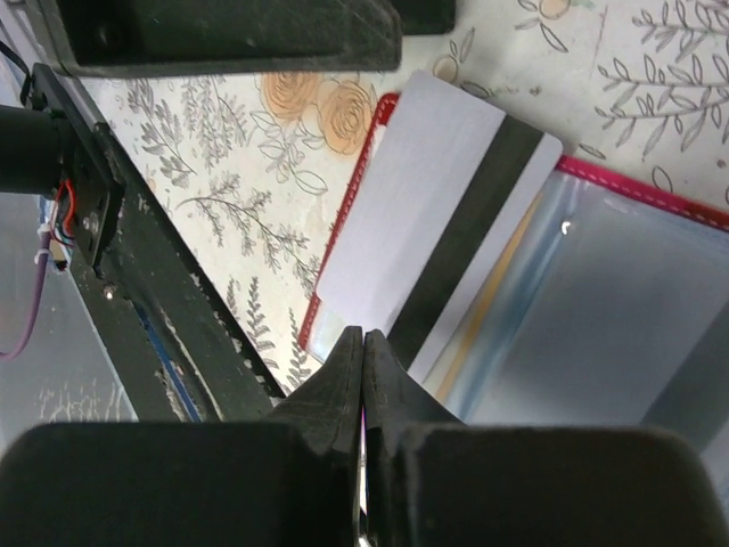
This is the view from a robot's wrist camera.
range to the surface at (689, 376): 11 centimeters
d(the surface at (223, 239), the surface at (293, 407)): 18 centimeters
sensor-to-surface at (223, 239) distance: 25 centimeters
